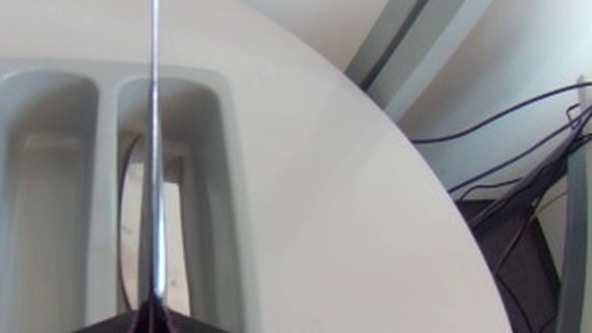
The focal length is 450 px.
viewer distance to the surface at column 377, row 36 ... 0.401m.
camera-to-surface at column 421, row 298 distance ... 0.300m.
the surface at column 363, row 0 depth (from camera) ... 0.636m.
